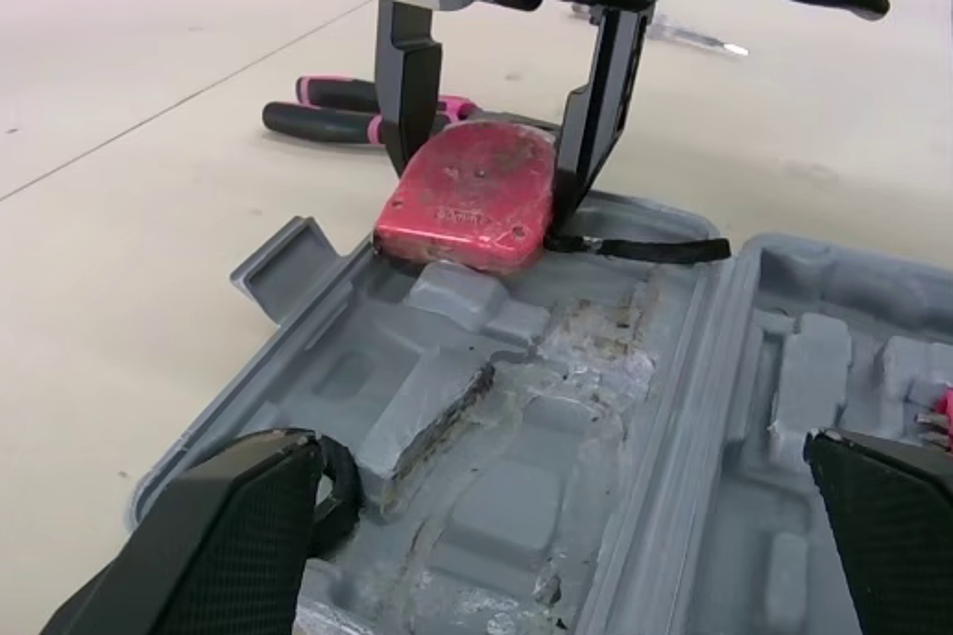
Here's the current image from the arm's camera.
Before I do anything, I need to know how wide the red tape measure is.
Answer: about 5.6 cm
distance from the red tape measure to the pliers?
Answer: about 13.9 cm
